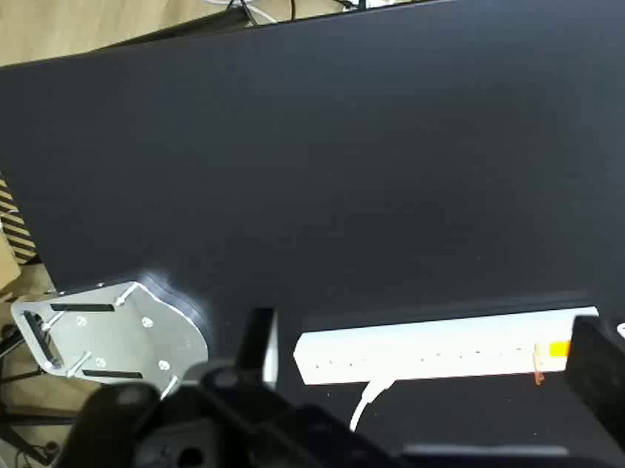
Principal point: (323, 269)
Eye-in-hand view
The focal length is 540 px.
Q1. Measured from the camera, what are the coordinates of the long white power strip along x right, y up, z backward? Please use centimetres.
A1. 19.6, -7.6, -56.0

